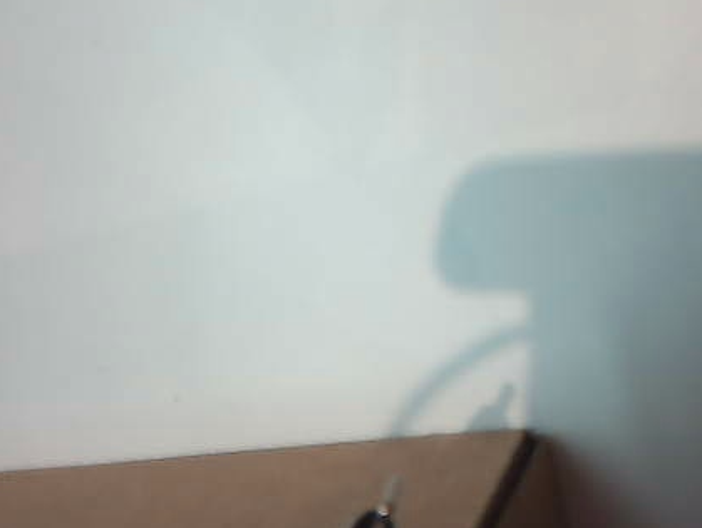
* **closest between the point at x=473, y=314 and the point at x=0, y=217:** the point at x=473, y=314
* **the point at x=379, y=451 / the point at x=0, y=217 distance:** 0.120m
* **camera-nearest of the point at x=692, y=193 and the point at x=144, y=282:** the point at x=692, y=193
